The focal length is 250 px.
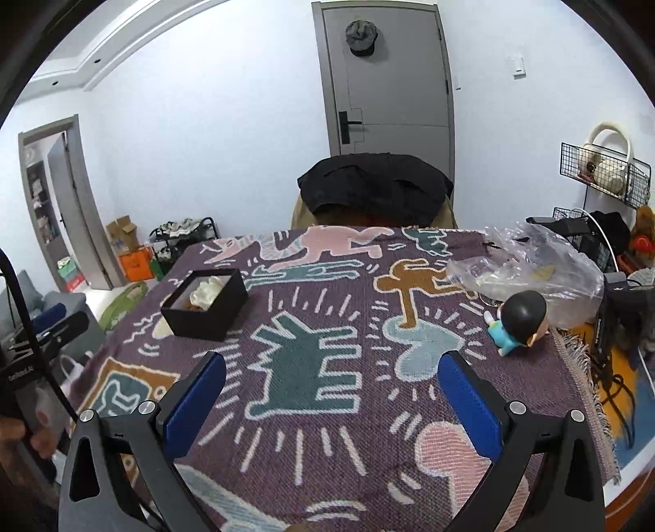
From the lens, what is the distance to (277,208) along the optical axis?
6.038 ft

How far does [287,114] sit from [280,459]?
1.824 meters

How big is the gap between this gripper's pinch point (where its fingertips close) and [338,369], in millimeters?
174

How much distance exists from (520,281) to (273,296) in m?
0.391

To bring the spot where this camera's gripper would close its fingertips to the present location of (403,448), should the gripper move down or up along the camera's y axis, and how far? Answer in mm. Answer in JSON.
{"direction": "down", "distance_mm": 122}

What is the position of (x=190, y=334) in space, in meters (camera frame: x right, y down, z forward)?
(-0.221, 0.082, 0.347)

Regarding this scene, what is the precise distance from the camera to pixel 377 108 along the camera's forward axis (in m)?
1.371

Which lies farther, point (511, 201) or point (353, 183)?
point (511, 201)

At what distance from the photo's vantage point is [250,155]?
1608mm

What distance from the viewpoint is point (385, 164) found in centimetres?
74.4

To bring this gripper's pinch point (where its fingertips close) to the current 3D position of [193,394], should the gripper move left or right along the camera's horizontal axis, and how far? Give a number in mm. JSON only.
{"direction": "left", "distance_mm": 51}

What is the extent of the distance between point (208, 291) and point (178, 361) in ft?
0.394

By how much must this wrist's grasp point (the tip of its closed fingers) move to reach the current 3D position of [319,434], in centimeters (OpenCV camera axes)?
(-1.3, 11.6, 9.0)

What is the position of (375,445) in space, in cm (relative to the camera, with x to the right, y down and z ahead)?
(4.2, 15.7, 20.2)

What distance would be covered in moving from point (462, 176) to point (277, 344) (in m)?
1.667

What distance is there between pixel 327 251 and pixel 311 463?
0.423m

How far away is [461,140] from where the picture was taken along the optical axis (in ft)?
4.309

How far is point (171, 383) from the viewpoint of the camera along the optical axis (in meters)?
0.277

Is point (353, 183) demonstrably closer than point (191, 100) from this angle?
Yes

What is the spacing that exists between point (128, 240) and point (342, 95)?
2340 mm

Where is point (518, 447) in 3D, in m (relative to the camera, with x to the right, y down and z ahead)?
(0.051, 0.046, 0.043)

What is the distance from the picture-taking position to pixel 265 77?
127.2 cm

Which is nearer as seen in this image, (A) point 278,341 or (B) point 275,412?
(B) point 275,412

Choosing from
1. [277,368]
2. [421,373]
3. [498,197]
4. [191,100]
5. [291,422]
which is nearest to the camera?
[291,422]

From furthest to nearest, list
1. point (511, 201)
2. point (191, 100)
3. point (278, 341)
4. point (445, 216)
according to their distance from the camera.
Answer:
1. point (191, 100)
2. point (511, 201)
3. point (445, 216)
4. point (278, 341)

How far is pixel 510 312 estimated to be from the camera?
0.773 feet

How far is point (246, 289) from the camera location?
0.456 m
